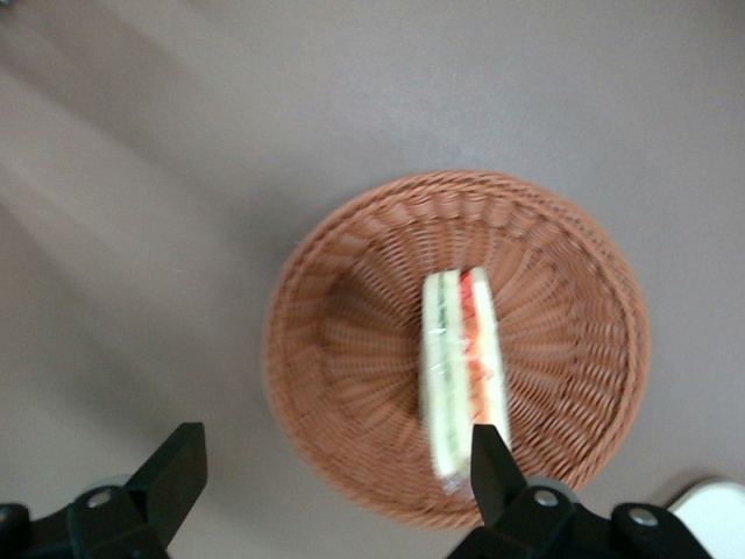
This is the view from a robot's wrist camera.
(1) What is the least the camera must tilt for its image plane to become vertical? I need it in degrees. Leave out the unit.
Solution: 78
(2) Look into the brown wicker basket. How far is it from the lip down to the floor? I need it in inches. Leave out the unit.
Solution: 1.8
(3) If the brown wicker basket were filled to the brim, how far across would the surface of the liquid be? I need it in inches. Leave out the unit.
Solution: 10.7
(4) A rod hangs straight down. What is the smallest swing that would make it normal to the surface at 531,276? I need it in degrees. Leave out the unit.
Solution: 3
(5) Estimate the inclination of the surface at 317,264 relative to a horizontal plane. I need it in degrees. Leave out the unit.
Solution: 59
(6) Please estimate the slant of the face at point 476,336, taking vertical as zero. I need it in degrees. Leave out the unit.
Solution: 49
